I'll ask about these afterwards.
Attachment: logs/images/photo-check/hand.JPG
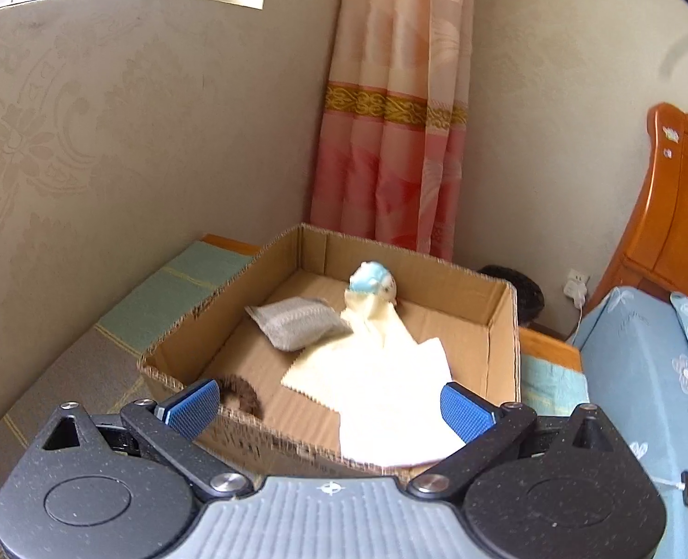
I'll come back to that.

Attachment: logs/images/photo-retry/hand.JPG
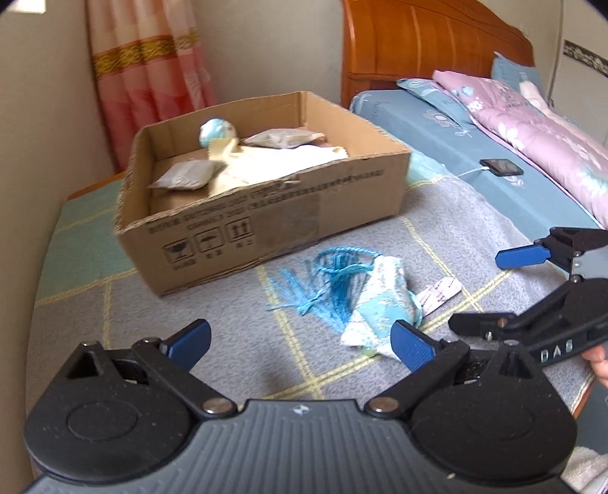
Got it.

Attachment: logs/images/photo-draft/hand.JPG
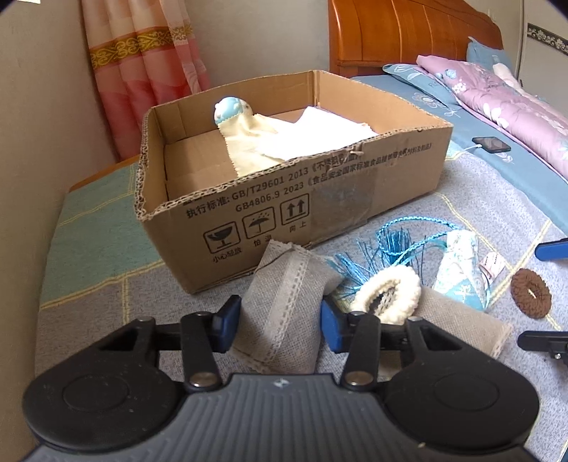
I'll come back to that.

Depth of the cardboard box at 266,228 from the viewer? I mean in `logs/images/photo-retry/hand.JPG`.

~21.5 cm

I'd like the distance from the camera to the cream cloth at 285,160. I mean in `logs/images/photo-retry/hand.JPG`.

~31.4 cm

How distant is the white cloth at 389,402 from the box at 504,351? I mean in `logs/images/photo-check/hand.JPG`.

~11.4 cm

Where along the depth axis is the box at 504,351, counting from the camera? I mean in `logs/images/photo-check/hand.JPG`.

~27.6 cm

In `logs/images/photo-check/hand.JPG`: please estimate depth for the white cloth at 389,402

~25.4 cm

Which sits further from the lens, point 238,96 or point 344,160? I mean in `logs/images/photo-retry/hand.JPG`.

point 238,96

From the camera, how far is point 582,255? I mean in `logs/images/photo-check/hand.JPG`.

~97.8 cm

